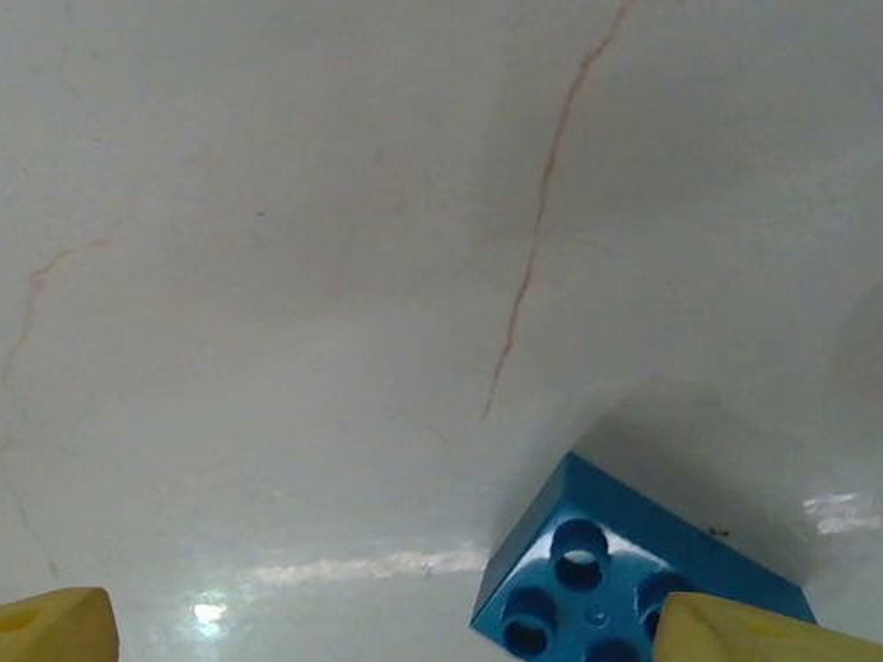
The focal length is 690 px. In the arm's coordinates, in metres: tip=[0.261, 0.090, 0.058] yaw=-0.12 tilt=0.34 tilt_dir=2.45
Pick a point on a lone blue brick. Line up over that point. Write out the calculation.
Lone blue brick: pixel (635, 615)
Going straight down, the gripper lands at: (451, 490)
Offset right in the picture ≈ 0.034 m
Offset up in the picture ≈ -0.009 m
Picture right, in the arm's axes = (cos(yaw), sin(yaw)) = (cos(-0.12), sin(-0.12)) = (0.993, -0.120)
Picture up, in the arm's axes = (-sin(yaw), cos(yaw)) = (0.120, 0.993)
Move = offset right × picture right + offset up × picture up = 0.034 × (0.993, -0.120) + (-0.009) × (0.120, 0.993) = (0.033, -0.013) m
New position = tip + move = (0.261, 0.090) + (0.033, -0.013) = (0.294, 0.077) m
Distance to move = √(0.033² + (-0.013)²) = 0.035 m
Lined up to begin with (within 0.02 m)? 0.035 ≥ 0.02, so no
